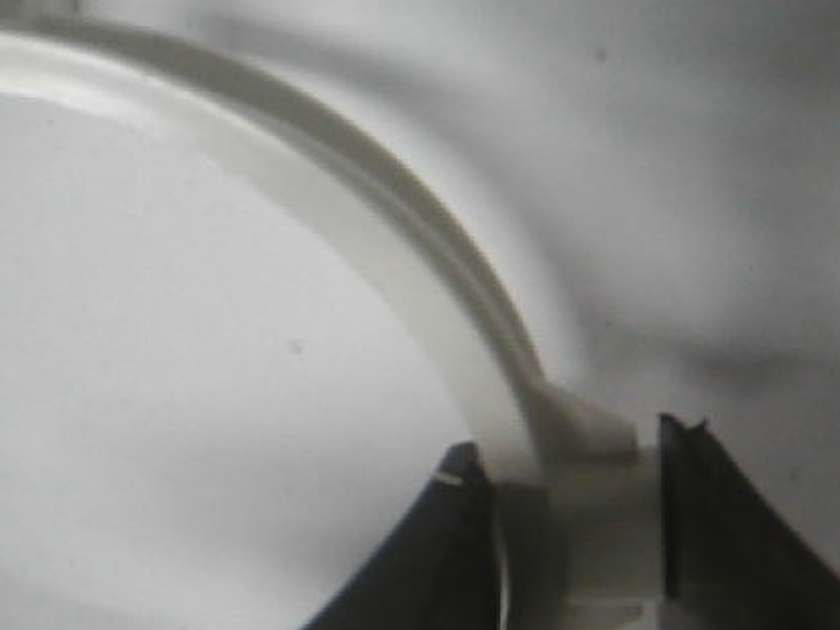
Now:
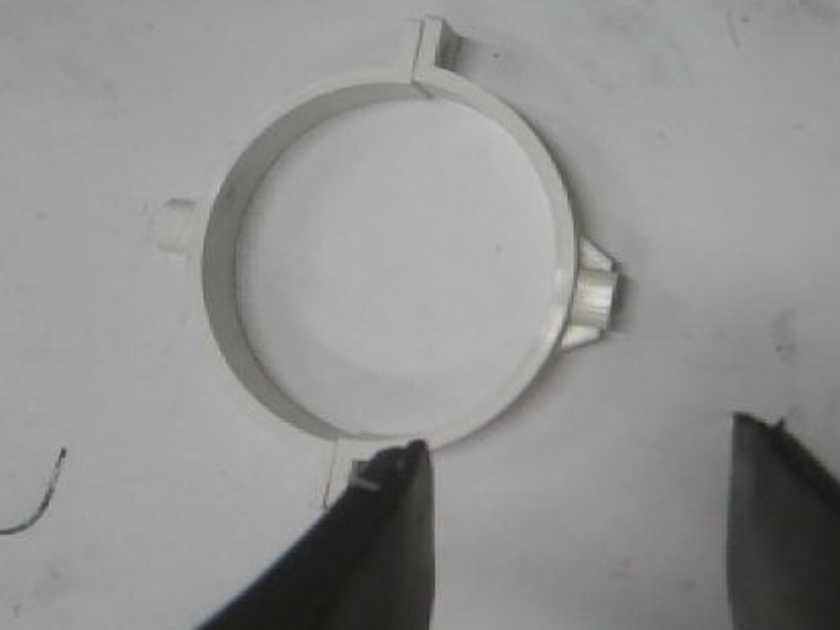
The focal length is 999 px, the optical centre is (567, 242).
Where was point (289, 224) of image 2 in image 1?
out of view
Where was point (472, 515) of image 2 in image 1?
out of view
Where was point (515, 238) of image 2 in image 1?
[326, 327]
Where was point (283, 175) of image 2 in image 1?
out of view
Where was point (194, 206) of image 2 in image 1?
out of view
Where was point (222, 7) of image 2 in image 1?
out of view
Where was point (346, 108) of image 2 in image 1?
out of view
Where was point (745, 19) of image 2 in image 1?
out of view
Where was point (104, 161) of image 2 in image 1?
out of view
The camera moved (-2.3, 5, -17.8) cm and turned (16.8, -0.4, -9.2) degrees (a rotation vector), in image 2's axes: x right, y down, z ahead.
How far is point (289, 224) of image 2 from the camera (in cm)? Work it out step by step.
Match in image 1: out of view, so can't triangulate
Depth by eye ≈ 32.4 cm
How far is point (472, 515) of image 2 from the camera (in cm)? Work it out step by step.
Match in image 1: out of view, so can't triangulate
Depth by eye ≈ 30.8 cm
